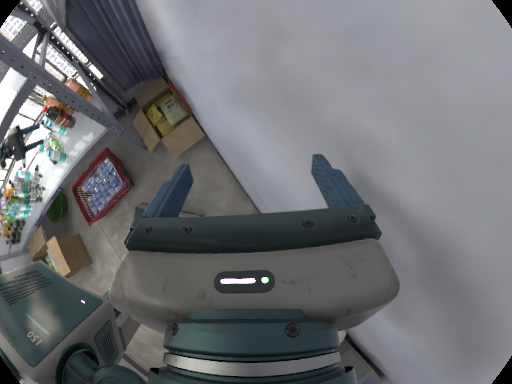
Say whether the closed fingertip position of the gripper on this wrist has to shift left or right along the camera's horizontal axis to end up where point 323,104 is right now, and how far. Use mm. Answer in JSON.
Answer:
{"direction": "right", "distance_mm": 65}

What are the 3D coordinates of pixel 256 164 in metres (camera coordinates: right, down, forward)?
(0.001, -0.077, 0.509)

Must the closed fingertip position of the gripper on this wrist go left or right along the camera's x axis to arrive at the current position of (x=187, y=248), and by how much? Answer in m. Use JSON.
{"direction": "left", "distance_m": 0.022}

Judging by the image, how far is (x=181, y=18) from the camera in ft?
0.780

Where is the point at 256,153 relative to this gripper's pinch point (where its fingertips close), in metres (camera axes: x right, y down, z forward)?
(0.006, -0.072, 0.277)

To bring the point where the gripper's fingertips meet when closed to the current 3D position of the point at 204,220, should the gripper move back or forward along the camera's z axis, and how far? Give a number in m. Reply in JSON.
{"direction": "back", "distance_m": 0.085}

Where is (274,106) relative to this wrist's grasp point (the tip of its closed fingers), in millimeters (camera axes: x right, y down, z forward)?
(29, -90, 59)

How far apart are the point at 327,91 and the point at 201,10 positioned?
24.2cm

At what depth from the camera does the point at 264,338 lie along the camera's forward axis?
3.2 centimetres

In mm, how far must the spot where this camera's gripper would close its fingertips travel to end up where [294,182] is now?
189

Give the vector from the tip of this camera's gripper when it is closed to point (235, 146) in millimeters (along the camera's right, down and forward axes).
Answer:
(-65, -133, 447)

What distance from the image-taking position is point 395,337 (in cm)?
26.5

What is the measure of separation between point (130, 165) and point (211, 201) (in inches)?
28.38

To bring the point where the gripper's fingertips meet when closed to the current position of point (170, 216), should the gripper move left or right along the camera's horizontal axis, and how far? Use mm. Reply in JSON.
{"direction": "left", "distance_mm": 54}

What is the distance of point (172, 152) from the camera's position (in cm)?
110.3

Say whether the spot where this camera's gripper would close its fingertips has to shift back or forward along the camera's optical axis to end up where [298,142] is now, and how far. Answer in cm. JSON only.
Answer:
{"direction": "forward", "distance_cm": 6.8}

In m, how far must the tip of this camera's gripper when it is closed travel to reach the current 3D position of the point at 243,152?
0.411

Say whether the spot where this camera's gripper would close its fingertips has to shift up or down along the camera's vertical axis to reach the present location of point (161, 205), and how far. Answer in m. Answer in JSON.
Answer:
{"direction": "down", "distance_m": 0.031}

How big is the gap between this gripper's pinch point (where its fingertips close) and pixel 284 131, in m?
0.112

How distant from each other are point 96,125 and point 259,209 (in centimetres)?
115.2
